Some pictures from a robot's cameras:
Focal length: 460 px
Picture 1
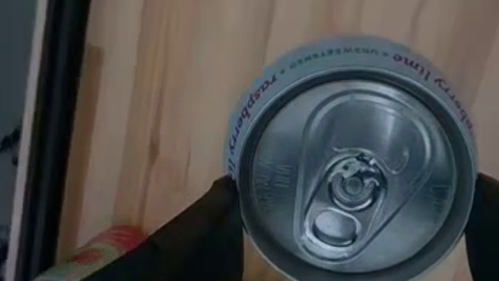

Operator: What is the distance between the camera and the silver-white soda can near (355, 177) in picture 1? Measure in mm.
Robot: 100 mm
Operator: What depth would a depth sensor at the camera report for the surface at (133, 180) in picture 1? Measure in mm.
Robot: 355 mm
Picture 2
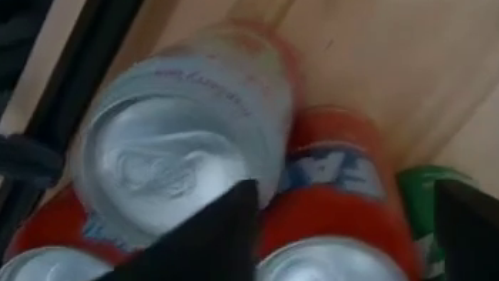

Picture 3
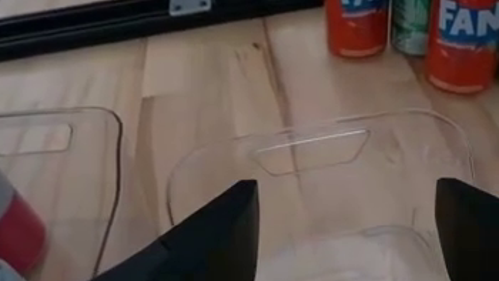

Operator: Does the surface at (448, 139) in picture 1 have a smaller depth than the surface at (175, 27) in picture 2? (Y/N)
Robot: Y
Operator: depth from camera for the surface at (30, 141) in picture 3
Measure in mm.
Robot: 470 mm
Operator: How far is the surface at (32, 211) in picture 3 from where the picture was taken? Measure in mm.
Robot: 369 mm
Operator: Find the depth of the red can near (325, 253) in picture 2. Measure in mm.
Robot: 143 mm
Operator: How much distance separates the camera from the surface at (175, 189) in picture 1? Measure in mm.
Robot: 348 mm
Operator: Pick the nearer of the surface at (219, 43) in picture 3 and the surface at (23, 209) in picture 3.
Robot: the surface at (23, 209) in picture 3
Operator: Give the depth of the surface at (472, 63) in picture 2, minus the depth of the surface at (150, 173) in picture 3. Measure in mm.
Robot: -190 mm
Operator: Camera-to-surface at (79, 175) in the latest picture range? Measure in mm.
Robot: 431 mm
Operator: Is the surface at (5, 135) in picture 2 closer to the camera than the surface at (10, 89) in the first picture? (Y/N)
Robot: Y
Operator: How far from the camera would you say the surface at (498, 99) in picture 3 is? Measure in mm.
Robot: 409 mm
